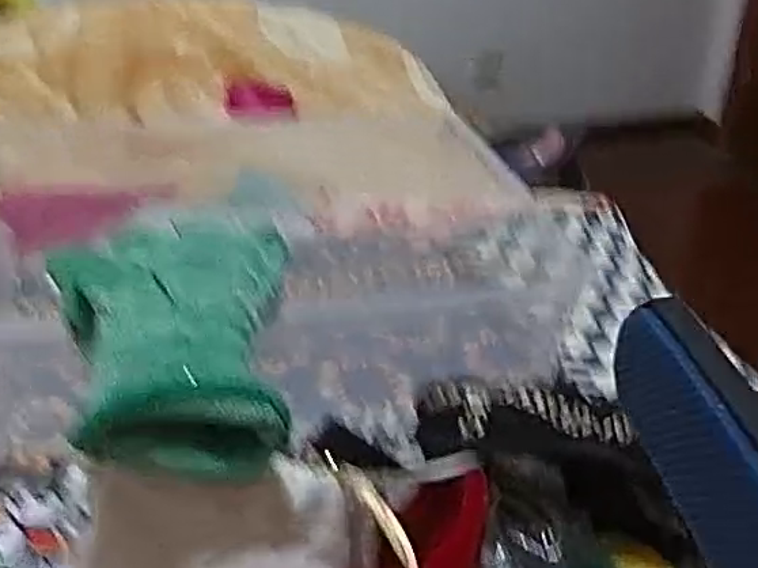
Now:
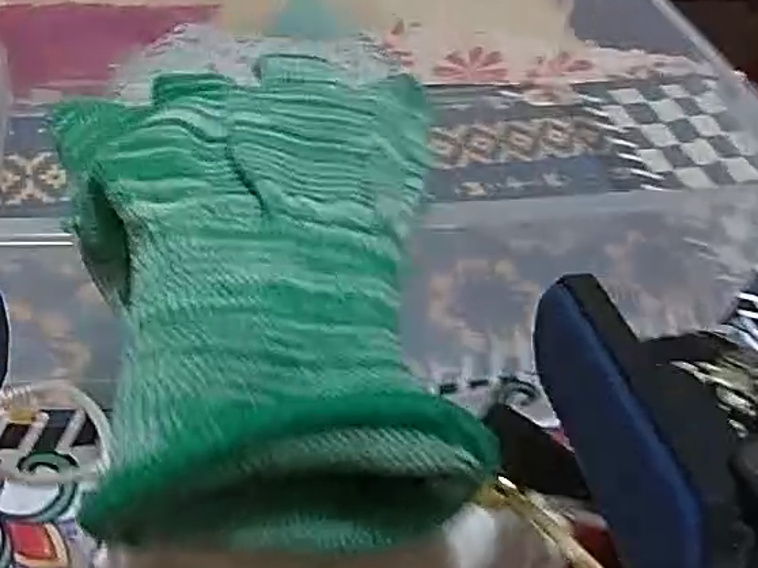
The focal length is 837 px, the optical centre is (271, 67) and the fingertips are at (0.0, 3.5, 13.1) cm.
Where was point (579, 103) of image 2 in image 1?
[457, 241]
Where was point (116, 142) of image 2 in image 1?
[86, 267]
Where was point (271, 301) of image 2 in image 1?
[171, 343]
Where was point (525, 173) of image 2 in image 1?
[409, 296]
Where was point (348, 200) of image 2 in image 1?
[220, 290]
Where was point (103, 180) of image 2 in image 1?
[81, 287]
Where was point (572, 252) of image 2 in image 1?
[435, 348]
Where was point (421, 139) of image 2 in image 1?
[280, 259]
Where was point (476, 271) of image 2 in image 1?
[357, 365]
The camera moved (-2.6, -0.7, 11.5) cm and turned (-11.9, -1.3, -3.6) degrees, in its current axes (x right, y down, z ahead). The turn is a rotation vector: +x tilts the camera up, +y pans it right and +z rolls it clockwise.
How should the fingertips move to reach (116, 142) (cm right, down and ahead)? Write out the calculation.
In image 1: (86, 267)
Lens distortion: too large to triangulate
Depth by eye ≈ 14.4 cm
Right of the camera = (x - centre x) · depth / focal length = (116 - 271) · 14.4 / 837 = -2.7 cm
Down from the camera = (y - centre y) · depth / focal length = (142 - 67) · 14.4 / 837 = 1.3 cm
From the fingertips = (right, down, depth) - fingertips = (-2.7, 1.3, 14.4) - (0.0, 3.5, 13.1) = (-2.7, -2.2, 1.3) cm
If I closed now, would that point be between the fingertips? no
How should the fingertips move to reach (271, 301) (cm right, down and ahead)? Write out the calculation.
In image 1: (171, 343)
Lens distortion: too large to triangulate
Depth by eye ≈ 11.8 cm
Right of the camera = (x - centre x) · depth / focal length = (271 - 271) · 11.8 / 837 = 0.0 cm
Down from the camera = (y - centre y) · depth / focal length = (301 - 67) · 11.8 / 837 = 3.3 cm
From the fingertips = (right, down, depth) - fingertips = (0.0, 3.3, 11.8) - (0.0, 3.5, 13.1) = (0.0, -0.2, -1.3) cm
If I closed now, would that point be between the fingertips? yes
